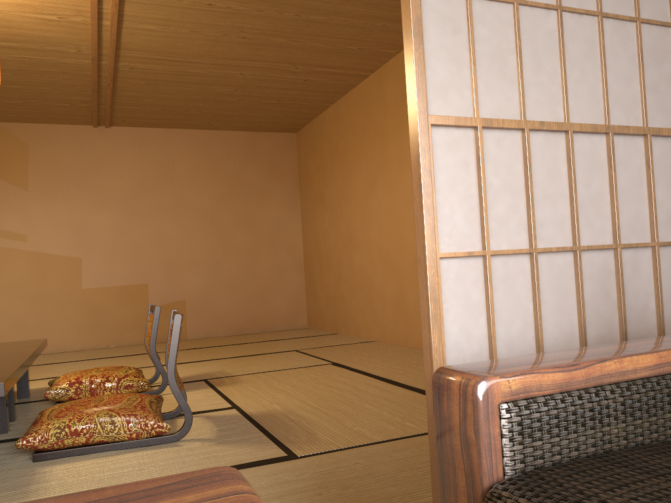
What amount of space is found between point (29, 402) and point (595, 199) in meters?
3.49

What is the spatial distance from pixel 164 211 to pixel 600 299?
201 inches

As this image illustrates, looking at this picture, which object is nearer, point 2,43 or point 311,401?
point 311,401

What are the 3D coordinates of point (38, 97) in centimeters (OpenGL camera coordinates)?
(-280, 156, -548)

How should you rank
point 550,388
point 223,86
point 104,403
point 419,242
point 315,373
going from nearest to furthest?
point 550,388 < point 419,242 < point 104,403 < point 315,373 < point 223,86

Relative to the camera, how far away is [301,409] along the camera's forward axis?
2952mm

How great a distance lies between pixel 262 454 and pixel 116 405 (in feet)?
2.48

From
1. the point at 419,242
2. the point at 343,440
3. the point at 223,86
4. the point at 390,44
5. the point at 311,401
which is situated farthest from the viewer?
the point at 223,86

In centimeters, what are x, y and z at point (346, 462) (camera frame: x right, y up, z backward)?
(4, -71, -208)

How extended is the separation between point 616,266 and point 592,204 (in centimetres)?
178

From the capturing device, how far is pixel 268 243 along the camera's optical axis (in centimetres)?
725

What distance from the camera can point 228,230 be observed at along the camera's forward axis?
278 inches

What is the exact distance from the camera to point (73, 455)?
2357 millimetres

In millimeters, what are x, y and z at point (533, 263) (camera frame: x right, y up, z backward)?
(461, -1, -1352)

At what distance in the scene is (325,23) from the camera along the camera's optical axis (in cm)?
423

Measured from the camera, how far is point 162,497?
488mm

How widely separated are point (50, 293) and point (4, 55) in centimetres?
272

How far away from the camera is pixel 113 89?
537 centimetres

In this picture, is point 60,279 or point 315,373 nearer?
point 315,373

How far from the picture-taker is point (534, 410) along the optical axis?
81 cm

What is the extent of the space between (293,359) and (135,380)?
1.54 metres

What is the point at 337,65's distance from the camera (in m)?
5.10

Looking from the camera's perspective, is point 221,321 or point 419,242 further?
point 221,321
